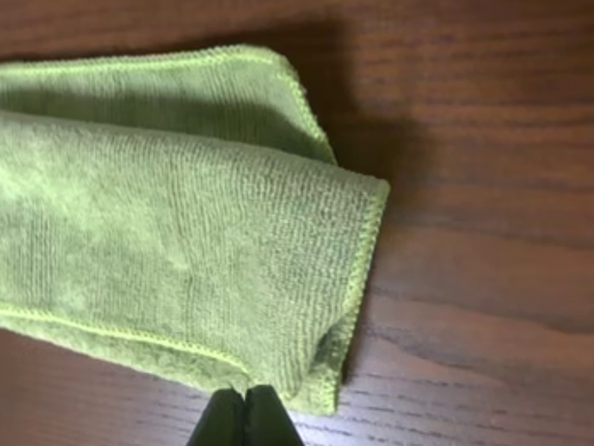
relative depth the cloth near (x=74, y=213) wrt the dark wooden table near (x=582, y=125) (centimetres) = 3.9
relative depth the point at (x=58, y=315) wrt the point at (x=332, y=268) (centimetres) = 4.4
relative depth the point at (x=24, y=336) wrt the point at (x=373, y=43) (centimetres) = 6.2
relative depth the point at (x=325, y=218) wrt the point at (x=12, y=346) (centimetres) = -7.6
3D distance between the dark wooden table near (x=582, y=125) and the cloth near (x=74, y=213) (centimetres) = 17.6
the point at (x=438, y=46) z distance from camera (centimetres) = 17.7
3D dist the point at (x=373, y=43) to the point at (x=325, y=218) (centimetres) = 6.0
